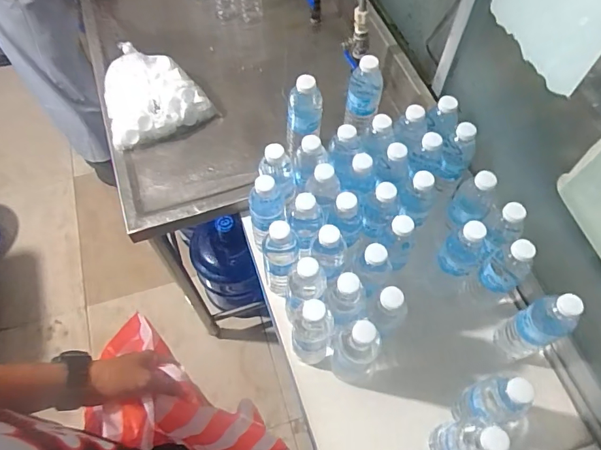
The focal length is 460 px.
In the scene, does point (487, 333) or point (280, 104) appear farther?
point (280, 104)

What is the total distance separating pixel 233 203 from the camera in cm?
88.8

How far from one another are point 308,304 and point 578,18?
0.50 meters

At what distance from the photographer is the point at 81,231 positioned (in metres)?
1.96

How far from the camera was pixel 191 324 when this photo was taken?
67.02 inches

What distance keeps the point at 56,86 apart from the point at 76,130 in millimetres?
215

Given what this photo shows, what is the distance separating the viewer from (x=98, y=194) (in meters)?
1.95

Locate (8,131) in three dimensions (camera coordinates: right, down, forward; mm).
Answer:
(-1281, -411, 2001)

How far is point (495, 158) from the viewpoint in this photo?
2.722ft

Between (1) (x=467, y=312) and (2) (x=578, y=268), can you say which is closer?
(2) (x=578, y=268)

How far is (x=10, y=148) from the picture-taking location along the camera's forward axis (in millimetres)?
1981

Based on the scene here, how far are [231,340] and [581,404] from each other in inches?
46.05

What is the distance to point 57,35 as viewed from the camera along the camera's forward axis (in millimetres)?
1444

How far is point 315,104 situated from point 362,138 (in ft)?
0.35

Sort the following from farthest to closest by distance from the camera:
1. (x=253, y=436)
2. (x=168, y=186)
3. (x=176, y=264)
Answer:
(x=176, y=264) → (x=168, y=186) → (x=253, y=436)

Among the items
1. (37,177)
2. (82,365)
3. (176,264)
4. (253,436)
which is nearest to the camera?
(82,365)

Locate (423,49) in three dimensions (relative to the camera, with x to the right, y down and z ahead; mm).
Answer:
(285, -408, 1057)

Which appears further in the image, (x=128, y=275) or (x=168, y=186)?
(x=128, y=275)

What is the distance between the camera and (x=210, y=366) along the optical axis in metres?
1.64

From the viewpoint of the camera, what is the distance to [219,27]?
1.20 metres

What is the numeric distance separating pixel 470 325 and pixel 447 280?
0.294 ft

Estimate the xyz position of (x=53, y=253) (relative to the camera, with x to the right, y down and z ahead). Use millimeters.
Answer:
(-966, 111, 1785)

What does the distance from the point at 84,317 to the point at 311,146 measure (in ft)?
4.42
